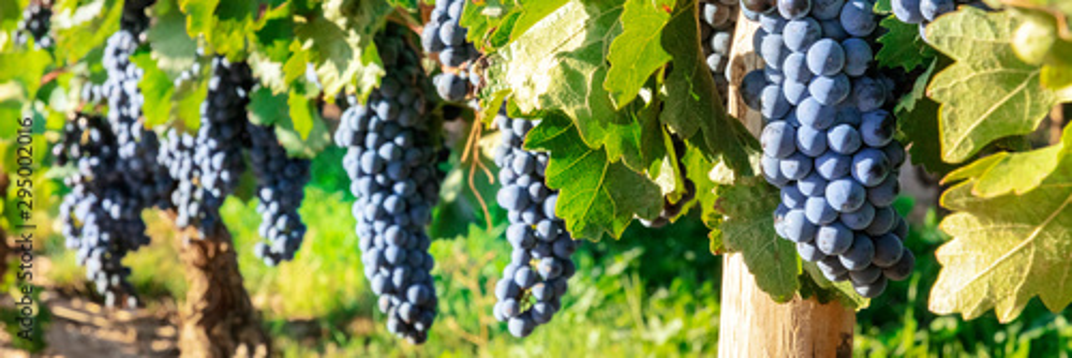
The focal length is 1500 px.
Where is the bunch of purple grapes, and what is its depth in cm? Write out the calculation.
Position in the image: (395, 187)
Edges: (386, 28), (404, 337)
Size in the image = sqrt((404 - 386)**2 + (337 - 28)**2) = 310 px
Physical size ~ 22.3 cm
Distance from the camera = focal length * physical size / size in the image = 1500 * 22.3 / 310 = 107.9 cm
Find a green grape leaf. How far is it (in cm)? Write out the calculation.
Position in the image: (590, 183)
Edges: (532, 129), (631, 219)
Size in the image = sqrt((631 - 532)**2 + (219 - 129)**2) = 134 px
Physical size ~ 7.2 cm
Distance from the camera = focal length * physical size / size in the image = 1500 * 7.2 / 134 = 80.6 cm
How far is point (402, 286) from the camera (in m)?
1.087
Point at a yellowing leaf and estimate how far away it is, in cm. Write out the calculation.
Position in the image: (757, 236)
Edges: (734, 183), (790, 299)
Size in the image = sqrt((790 - 734)**2 + (299 - 183)**2) = 129 px
Physical size ~ 6.7 cm
Distance from the camera = focal length * physical size / size in the image = 1500 * 6.7 / 129 = 77.9 cm
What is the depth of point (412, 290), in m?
1.086
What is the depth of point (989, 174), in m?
0.634
